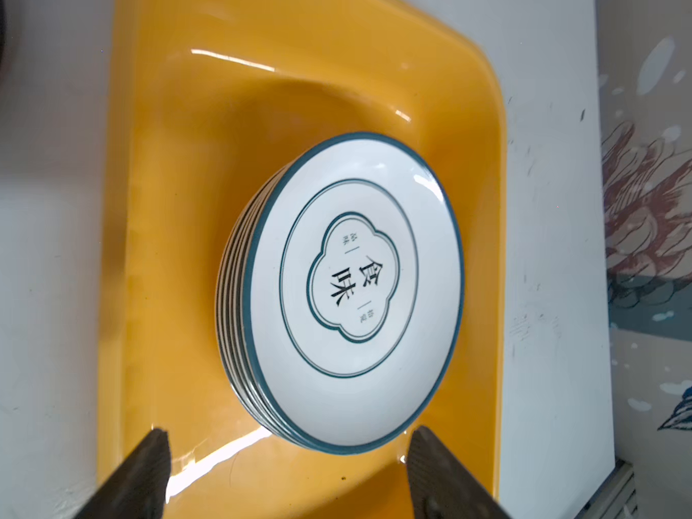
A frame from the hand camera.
3D dist point (47, 241) to point (299, 168): 5.2 in
point (561, 513) range from camera: 20.2 in
depth at point (336, 479): 10.6 in
